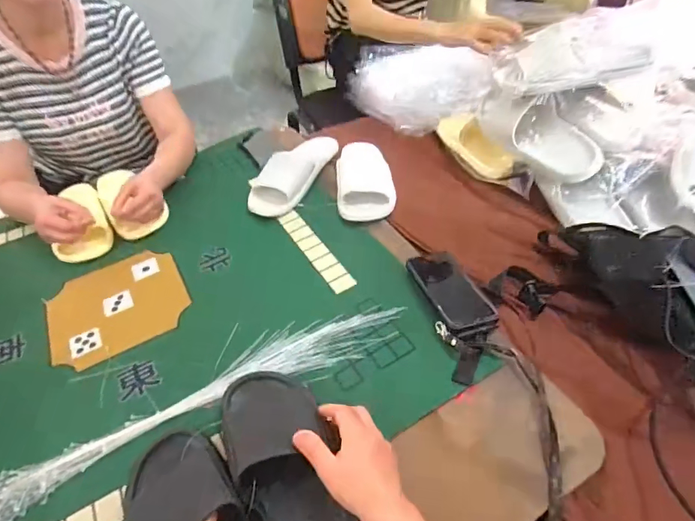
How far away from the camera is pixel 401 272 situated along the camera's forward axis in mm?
696

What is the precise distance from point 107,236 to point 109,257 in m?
0.05

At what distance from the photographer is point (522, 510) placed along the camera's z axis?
1.509 ft

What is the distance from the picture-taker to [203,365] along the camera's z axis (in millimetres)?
663

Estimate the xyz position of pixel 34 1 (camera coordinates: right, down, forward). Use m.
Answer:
(-0.613, -0.508, 0.862)

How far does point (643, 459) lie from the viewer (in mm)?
466

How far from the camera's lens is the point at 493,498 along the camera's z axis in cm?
47.0

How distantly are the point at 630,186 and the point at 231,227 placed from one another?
724 mm

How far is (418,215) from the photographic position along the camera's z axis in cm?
81.3

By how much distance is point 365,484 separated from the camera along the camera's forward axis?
43.0 centimetres

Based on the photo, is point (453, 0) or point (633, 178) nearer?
point (633, 178)

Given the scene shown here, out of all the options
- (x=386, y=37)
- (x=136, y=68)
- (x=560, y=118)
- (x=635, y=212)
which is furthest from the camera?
(x=386, y=37)

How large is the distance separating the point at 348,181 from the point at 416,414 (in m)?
0.46

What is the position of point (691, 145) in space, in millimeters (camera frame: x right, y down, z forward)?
(597, -200, 762)

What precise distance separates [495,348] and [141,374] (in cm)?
49.3

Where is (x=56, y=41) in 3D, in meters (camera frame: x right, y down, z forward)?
(-0.619, -0.466, 0.936)

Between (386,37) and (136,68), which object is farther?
(386,37)

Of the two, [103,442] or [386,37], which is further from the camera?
[386,37]

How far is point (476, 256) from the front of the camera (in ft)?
2.43

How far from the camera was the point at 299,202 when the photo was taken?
0.89 meters

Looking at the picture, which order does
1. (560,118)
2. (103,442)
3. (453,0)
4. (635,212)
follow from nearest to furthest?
(103,442) → (635,212) → (560,118) → (453,0)

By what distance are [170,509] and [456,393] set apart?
34.6cm

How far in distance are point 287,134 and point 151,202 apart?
0.39m
